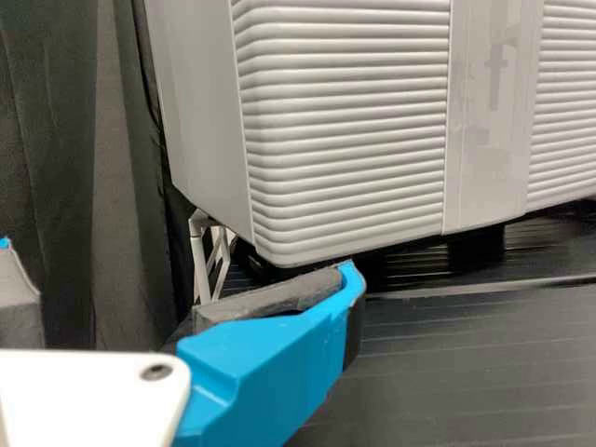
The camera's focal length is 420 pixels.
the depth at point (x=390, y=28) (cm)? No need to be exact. 23
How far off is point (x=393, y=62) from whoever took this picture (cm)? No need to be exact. 23
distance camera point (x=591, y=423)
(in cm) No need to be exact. 17
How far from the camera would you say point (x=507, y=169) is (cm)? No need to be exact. 28
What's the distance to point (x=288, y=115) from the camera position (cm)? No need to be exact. 22
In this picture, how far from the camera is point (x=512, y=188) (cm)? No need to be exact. 29
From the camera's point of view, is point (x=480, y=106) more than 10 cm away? yes
